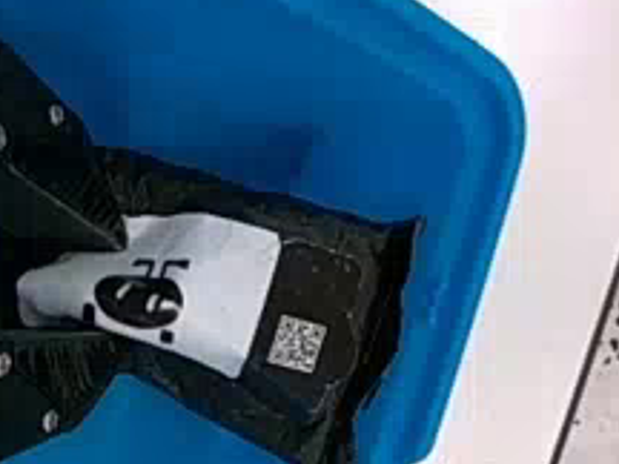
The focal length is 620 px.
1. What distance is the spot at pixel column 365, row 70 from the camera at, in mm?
about 169 mm
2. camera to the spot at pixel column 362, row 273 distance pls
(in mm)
about 193 mm
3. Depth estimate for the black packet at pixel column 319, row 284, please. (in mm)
about 191 mm
